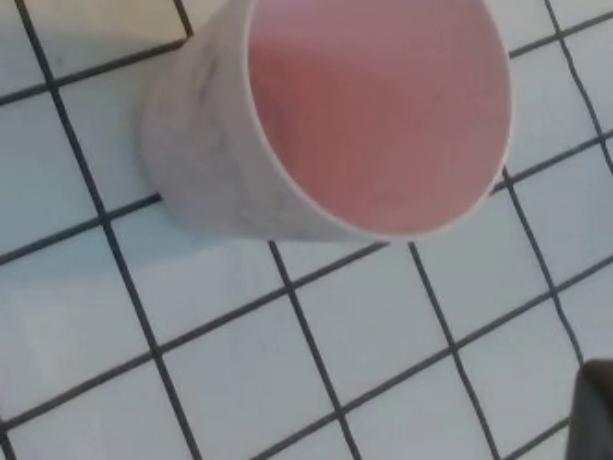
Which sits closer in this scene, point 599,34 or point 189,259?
point 189,259

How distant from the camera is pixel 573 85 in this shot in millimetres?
444

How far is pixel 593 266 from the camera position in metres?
0.437

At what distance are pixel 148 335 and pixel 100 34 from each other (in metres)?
0.094

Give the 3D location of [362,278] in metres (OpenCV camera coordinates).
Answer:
(0.019, 0.016, 0.381)

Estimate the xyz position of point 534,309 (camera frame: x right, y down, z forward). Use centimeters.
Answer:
(8.3, 2.9, 41.9)

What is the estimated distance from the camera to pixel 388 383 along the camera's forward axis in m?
0.381

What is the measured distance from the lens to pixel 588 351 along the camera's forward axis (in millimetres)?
430

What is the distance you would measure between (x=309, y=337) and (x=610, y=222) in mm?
145

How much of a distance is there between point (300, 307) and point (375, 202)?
0.207 ft

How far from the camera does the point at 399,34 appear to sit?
1.028 ft

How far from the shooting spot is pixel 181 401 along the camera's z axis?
340 mm

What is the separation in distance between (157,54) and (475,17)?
0.352 ft

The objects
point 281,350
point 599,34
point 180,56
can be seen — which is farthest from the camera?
point 599,34

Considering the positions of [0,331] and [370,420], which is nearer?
[0,331]

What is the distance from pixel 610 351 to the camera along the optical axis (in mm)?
436

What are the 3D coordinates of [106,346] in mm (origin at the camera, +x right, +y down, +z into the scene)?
(-59, 34, 330)

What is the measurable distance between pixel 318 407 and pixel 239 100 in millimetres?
145

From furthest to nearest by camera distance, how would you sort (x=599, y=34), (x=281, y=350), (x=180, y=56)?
(x=599, y=34) → (x=281, y=350) → (x=180, y=56)

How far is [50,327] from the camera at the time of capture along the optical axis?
0.321 meters

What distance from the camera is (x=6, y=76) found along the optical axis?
0.323m

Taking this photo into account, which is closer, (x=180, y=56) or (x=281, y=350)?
(x=180, y=56)

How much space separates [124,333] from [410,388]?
106 mm
